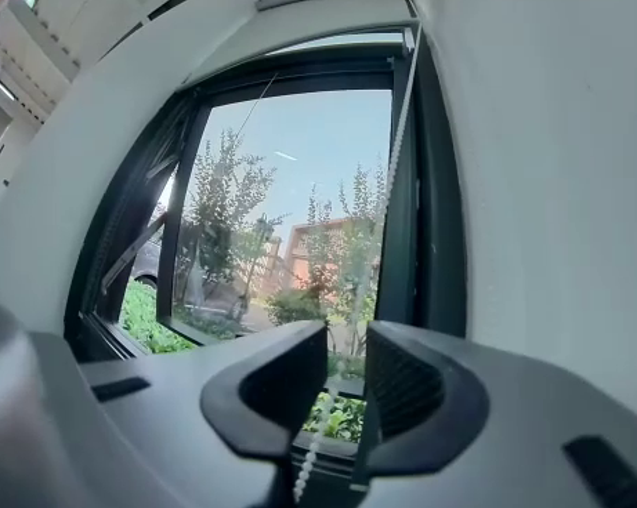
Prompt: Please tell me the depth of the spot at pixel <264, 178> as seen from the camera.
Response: Around 52.4 centimetres

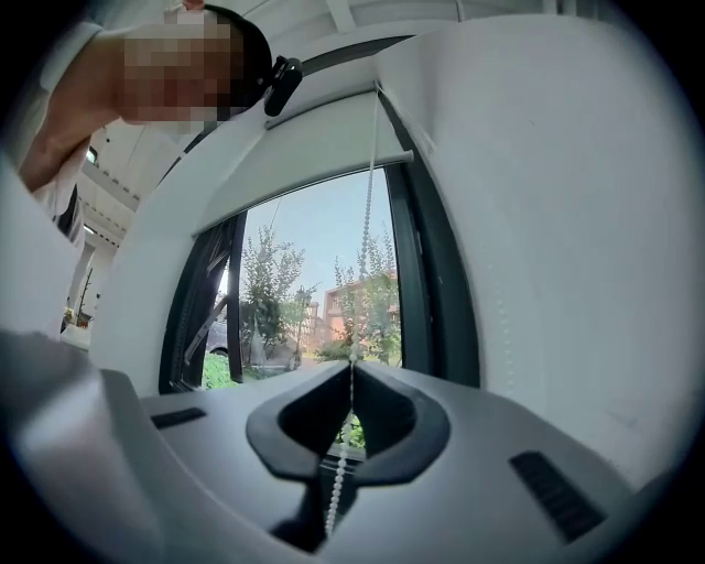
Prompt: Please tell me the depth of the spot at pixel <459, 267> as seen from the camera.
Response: Around 19.1 centimetres

